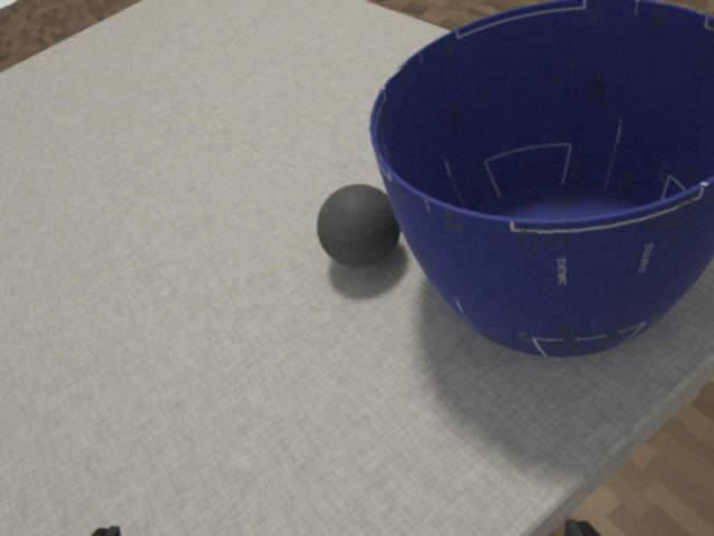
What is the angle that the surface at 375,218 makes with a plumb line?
40 degrees.

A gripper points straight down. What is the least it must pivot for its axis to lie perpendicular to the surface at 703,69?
88 degrees.

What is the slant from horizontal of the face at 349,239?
62 degrees.

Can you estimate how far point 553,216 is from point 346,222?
14 cm.

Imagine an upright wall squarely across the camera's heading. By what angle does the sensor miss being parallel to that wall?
46 degrees.

